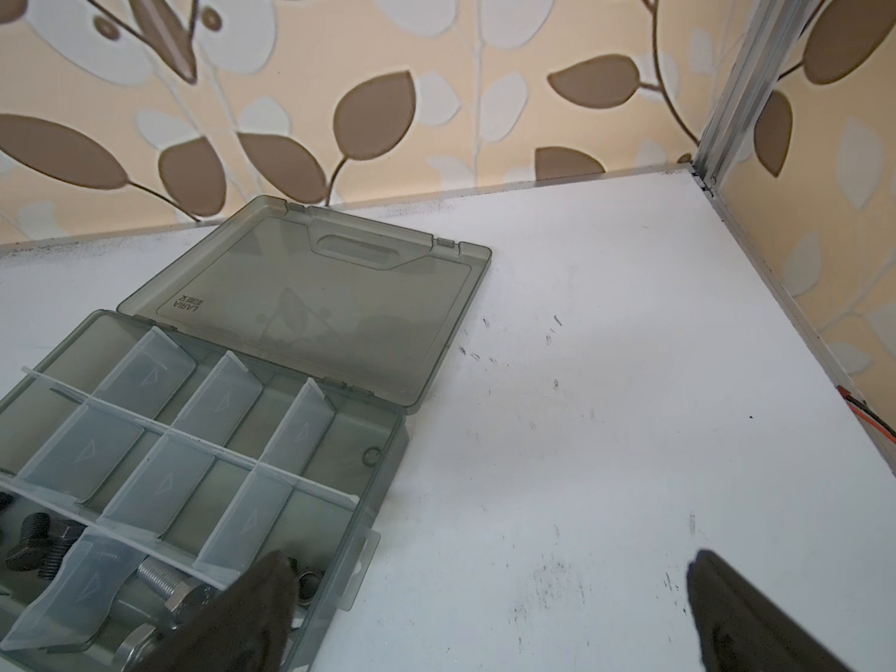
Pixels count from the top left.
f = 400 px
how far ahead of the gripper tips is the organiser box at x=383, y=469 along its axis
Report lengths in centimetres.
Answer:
15 centimetres
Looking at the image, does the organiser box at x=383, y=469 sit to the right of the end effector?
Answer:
no
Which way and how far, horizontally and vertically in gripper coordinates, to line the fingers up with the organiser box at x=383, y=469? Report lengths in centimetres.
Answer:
7 centimetres to the left, 11 centimetres down
